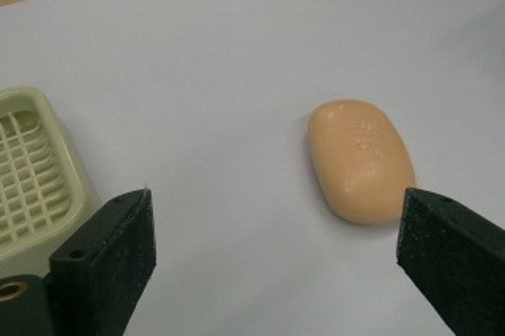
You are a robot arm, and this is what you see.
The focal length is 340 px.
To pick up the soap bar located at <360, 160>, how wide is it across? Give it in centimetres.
Somewhere near 5.5 centimetres.
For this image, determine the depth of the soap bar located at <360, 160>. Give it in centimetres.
Estimated at 19.4 centimetres.
